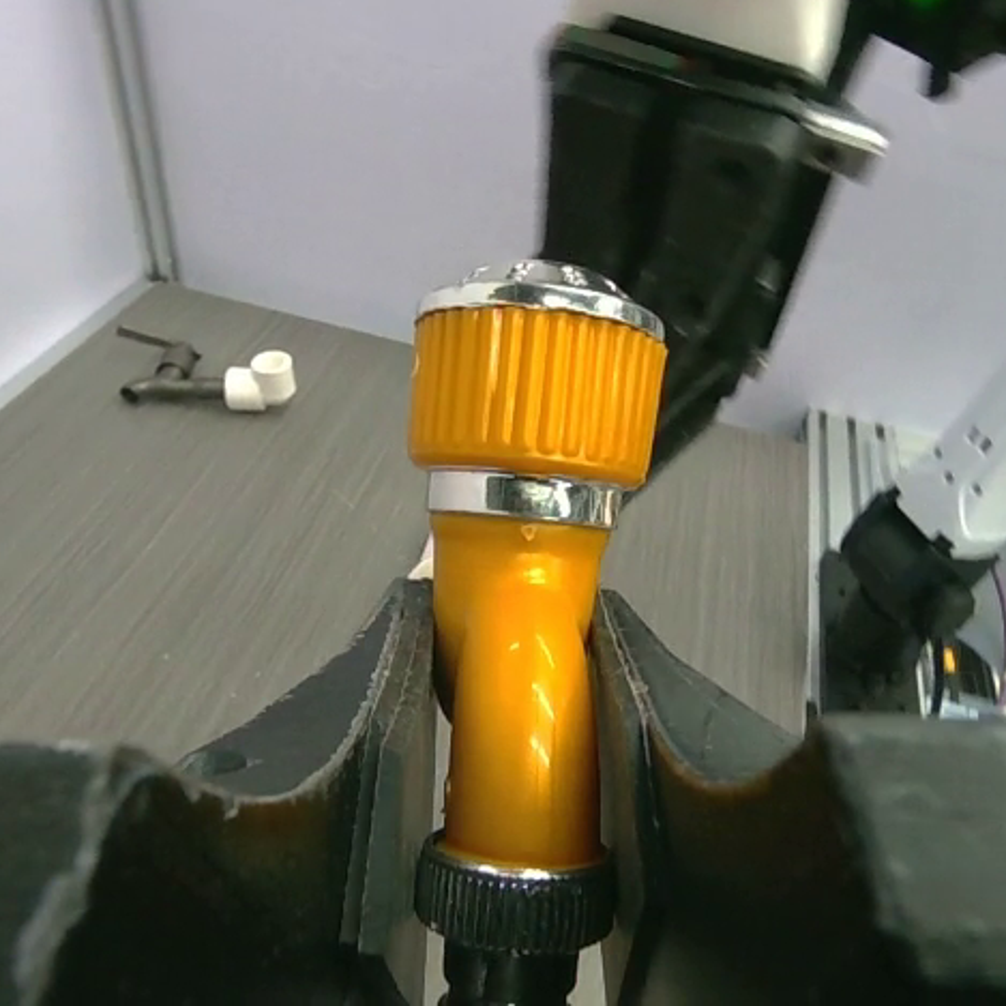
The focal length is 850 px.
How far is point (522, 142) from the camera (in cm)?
75.1
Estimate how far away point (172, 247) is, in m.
0.921
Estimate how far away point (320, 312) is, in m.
0.924
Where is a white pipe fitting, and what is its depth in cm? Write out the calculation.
Location: (258, 385)
Edges: (224, 380), (294, 380)
Apparent span = 294 - 224 = 70 px
True span ≈ 6.1 cm
Depth = focal length × true span / apparent span = 850 × 6.1 / 70 = 74.1 cm
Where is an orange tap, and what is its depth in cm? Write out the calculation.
Location: (539, 367)
Edges: (497, 865), (547, 264)
Apparent span = √((547 - 497)² + (865 - 264)²) = 603 px
True span ≈ 8.2 cm
Depth = focal length × true span / apparent span = 850 × 8.2 / 603 = 11.6 cm
